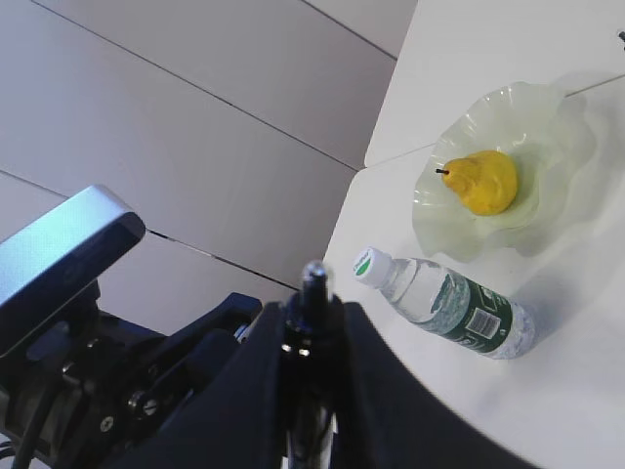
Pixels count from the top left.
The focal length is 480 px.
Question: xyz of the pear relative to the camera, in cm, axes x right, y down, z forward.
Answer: (17.8, -3.7, 51.9)

